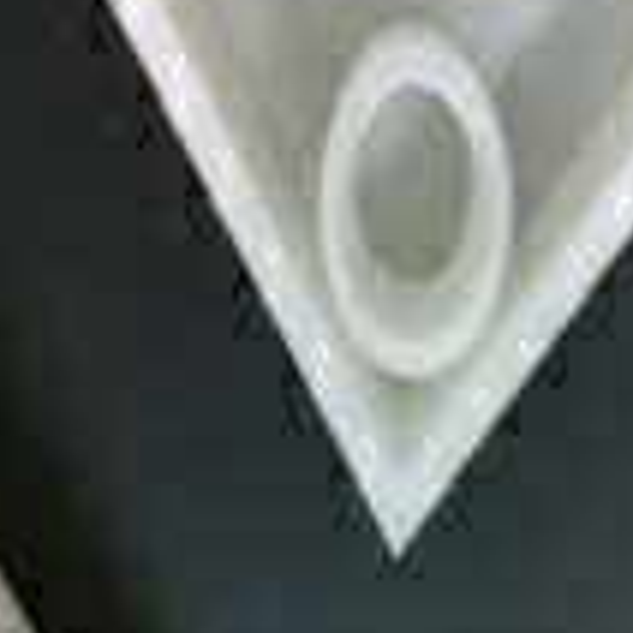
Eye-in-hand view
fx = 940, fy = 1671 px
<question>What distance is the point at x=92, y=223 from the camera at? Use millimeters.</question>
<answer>172 mm</answer>
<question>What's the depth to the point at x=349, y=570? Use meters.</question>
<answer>0.178 m</answer>
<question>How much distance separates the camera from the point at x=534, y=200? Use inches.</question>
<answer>6.3 in</answer>
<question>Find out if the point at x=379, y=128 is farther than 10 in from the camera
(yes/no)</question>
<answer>No</answer>
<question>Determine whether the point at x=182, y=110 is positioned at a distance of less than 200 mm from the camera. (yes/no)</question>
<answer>Yes</answer>
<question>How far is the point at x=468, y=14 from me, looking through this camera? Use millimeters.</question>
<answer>157 mm</answer>
